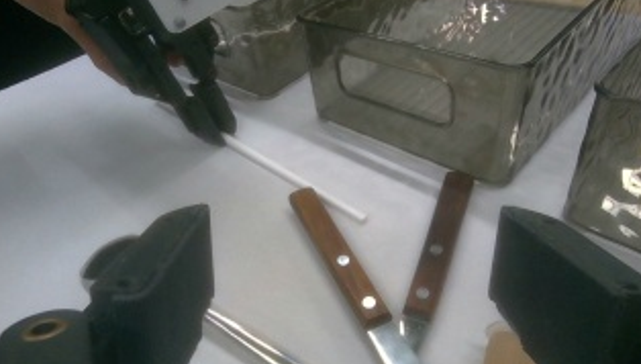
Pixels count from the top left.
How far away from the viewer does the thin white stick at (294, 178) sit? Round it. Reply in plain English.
The distance from the camera to the thin white stick at (294, 178) is 29 cm.
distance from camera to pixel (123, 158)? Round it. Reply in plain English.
Pixel (123, 158) appears at a camera distance of 34 cm.
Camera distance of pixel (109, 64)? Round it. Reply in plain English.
Measured from the camera, pixel (109, 64) is 28 cm away.
